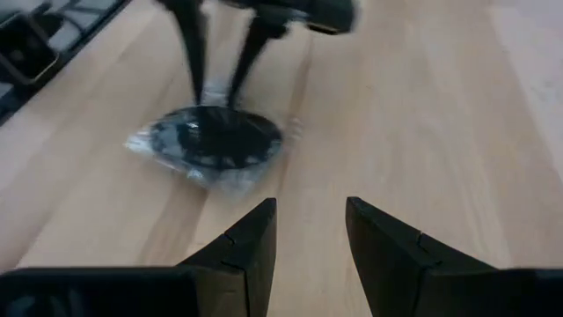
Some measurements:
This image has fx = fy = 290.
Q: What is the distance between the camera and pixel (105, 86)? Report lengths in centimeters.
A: 26.2 cm
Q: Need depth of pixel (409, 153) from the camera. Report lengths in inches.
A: 8.4 in
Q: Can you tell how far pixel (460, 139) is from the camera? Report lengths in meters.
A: 0.222 m
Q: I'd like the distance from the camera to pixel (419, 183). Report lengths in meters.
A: 0.199 m
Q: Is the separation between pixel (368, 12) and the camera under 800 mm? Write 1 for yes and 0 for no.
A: 1
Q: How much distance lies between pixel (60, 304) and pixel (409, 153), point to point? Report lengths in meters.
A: 0.218 m
